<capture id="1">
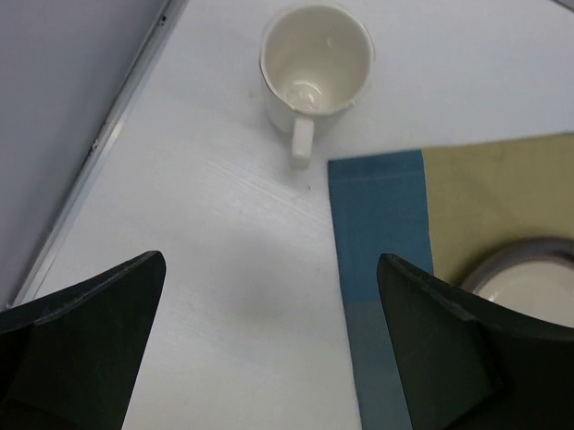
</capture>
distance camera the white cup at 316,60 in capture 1 Looks like 31.8 centimetres.
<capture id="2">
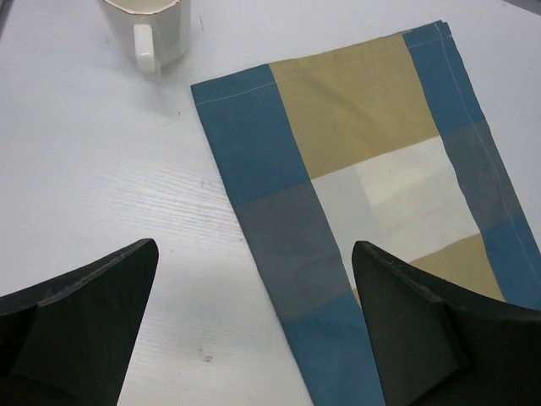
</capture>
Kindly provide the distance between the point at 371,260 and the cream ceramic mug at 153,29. It comes to 27.0 centimetres.
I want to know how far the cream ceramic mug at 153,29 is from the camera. Around 27.9 centimetres.
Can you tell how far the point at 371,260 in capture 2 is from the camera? 12.2 centimetres or so.
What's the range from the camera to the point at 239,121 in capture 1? Roughly 36.6 centimetres from the viewpoint.
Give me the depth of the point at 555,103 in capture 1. I'd estimate 39.2 centimetres.
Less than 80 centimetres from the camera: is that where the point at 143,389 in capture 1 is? yes
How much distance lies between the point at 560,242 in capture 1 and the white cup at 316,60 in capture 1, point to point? Roughly 29.7 centimetres.
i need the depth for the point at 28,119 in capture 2 The point at 28,119 in capture 2 sits about 33.8 centimetres away.
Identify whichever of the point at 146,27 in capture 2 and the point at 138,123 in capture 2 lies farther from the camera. That would be the point at 138,123 in capture 2.
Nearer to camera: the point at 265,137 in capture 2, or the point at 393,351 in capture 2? The point at 393,351 in capture 2 is nearer the lens.
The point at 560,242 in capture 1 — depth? 35.7 centimetres or so.
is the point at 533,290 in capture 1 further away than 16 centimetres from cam yes
